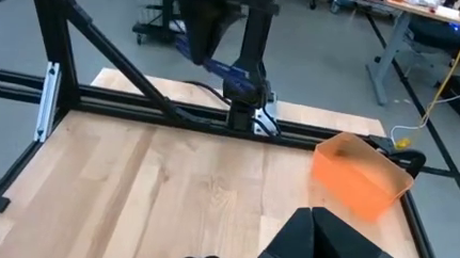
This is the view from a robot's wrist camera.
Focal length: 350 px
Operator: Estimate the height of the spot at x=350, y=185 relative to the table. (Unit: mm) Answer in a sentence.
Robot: It's 47 millimeters up.
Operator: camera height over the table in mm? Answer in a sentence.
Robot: The camera is at 497 millimeters.
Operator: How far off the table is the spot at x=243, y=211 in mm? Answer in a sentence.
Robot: It's 0 millimeters up.
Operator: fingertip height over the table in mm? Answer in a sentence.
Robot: The drop is 413 millimeters.
